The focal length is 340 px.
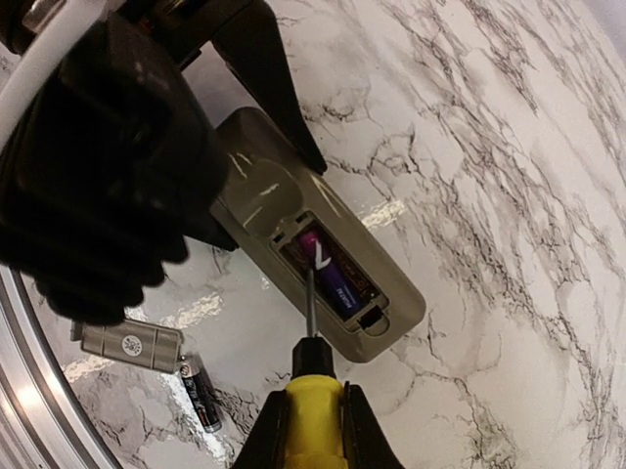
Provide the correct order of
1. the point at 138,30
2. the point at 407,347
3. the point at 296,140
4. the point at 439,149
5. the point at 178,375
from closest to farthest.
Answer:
the point at 138,30
the point at 296,140
the point at 178,375
the point at 407,347
the point at 439,149

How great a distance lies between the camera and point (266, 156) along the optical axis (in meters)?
0.14

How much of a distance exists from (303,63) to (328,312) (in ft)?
0.48

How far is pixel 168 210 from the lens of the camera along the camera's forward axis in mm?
34

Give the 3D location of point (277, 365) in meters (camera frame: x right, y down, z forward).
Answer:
(-0.015, 0.069, 0.166)

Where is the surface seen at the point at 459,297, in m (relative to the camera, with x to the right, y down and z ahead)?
(0.094, 0.040, 0.190)

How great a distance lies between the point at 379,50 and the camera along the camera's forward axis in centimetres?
20.3

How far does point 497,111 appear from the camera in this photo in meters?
0.22

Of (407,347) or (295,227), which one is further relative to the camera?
(407,347)

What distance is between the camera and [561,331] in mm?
205

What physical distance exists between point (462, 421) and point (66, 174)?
0.24 meters

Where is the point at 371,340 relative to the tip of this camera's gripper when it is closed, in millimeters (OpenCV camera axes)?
(28, -1, 55)

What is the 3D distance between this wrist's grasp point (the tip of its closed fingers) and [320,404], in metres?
0.01

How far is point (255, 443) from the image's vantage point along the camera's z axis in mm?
64

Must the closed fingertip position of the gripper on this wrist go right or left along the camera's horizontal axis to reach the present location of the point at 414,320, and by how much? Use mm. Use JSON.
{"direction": "right", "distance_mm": 49}

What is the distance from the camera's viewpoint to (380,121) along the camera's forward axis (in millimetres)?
195

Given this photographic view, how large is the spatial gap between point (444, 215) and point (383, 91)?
0.09 m

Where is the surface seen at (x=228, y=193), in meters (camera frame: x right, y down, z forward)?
(-0.033, -0.016, 0.141)

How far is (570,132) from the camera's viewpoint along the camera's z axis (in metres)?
0.23

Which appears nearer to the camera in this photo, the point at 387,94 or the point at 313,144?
the point at 313,144

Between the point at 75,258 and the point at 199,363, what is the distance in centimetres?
14.6

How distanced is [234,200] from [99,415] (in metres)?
0.14

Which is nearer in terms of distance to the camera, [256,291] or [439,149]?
[256,291]

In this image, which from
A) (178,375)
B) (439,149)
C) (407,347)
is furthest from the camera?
(439,149)

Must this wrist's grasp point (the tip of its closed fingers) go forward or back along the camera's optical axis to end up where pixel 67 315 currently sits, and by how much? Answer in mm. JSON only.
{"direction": "back", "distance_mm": 58}

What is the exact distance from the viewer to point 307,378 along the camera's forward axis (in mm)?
90

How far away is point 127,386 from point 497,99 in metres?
0.31
